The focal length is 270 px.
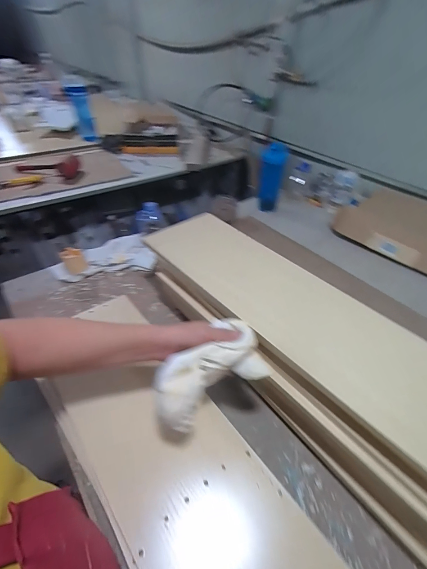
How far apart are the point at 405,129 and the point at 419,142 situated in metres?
0.101

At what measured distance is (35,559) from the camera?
17.7 cm

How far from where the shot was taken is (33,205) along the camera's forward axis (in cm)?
123.5

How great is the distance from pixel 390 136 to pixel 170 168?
1.084m

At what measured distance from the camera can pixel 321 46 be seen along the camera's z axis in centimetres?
114.8

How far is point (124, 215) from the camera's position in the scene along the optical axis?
6.042 feet

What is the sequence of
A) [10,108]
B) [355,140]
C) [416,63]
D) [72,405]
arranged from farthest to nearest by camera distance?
[10,108] > [355,140] > [416,63] > [72,405]

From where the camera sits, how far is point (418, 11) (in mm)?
999

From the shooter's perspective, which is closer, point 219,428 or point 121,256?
point 219,428

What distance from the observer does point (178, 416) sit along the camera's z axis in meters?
0.344

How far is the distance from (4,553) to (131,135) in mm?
1895

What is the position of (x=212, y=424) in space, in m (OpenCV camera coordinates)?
(-0.002, 0.239, 0.447)

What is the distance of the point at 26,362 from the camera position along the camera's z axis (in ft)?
1.072

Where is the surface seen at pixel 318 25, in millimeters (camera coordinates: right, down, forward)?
(392, -960, 1112)

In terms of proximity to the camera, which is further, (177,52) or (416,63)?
(177,52)

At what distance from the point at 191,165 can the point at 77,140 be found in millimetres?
847

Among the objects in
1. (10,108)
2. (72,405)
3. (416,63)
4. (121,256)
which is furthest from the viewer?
(10,108)

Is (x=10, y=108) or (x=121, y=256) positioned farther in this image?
(x=10, y=108)

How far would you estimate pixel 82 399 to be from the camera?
0.448 m

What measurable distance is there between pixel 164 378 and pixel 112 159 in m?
1.680

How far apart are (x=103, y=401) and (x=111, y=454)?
0.088 m

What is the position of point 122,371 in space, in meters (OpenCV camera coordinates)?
(-0.167, 0.162, 0.490)

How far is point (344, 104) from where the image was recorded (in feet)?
4.253
